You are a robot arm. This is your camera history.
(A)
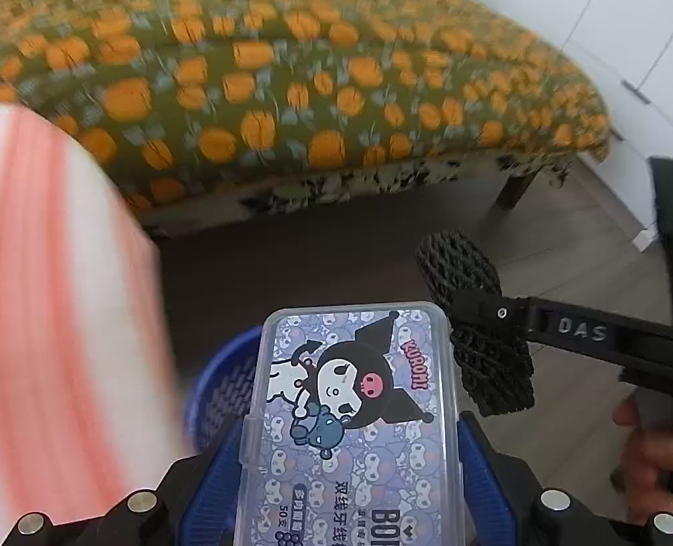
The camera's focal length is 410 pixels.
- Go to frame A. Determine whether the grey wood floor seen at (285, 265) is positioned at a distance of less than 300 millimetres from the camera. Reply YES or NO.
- NO
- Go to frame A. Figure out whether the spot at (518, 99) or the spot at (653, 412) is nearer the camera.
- The spot at (653, 412)
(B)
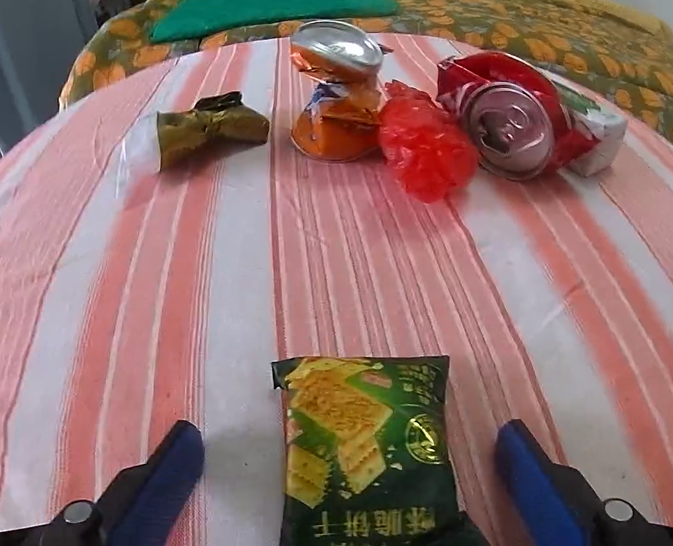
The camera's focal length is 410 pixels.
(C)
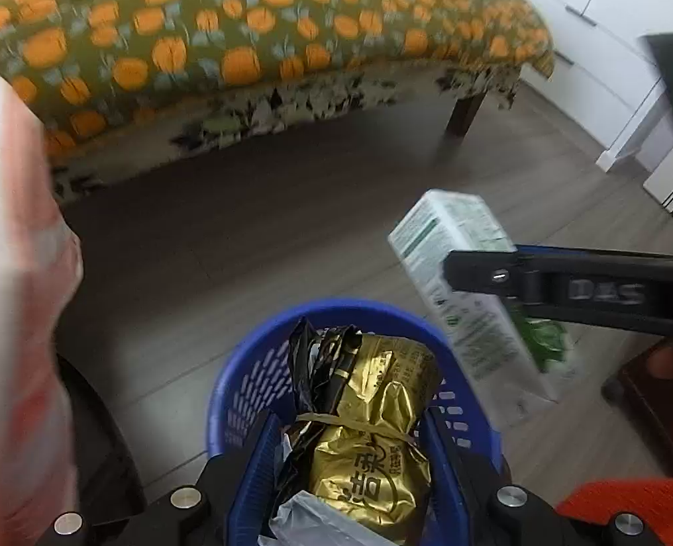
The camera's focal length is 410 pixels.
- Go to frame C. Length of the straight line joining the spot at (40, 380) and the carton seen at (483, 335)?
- Around 224 millimetres
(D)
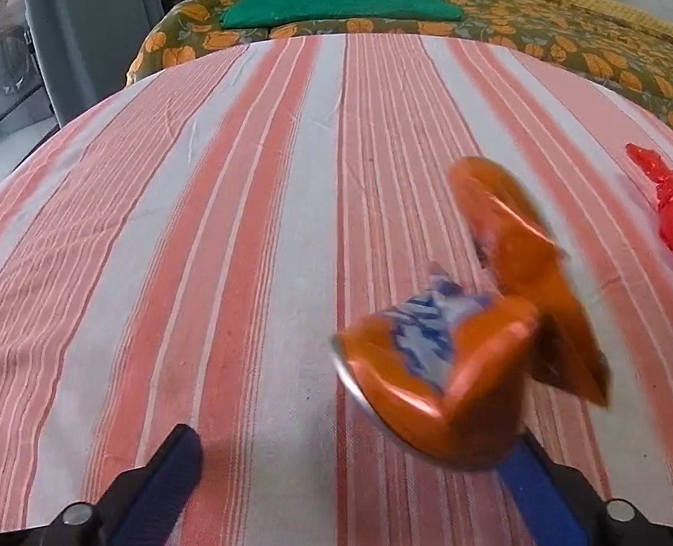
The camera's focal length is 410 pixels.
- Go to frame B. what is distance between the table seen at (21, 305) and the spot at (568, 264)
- Around 253 millimetres
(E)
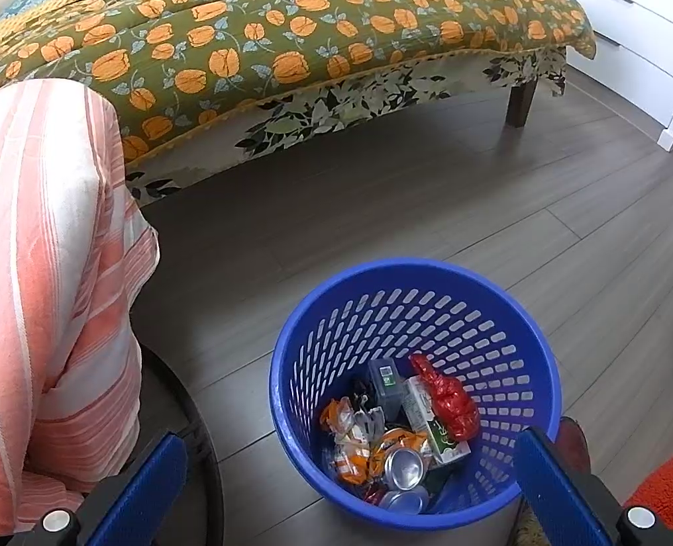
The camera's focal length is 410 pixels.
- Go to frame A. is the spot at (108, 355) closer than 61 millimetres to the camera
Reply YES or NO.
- NO
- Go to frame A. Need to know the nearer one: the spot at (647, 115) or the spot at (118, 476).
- The spot at (118, 476)
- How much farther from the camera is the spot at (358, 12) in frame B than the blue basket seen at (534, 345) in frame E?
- 130 millimetres
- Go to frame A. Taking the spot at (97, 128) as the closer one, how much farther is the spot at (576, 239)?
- Around 844 millimetres
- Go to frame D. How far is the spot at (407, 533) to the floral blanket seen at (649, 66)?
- Around 743 millimetres
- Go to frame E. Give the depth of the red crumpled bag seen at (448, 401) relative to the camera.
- Around 456 millimetres
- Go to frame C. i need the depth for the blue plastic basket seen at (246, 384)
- Around 353 millimetres
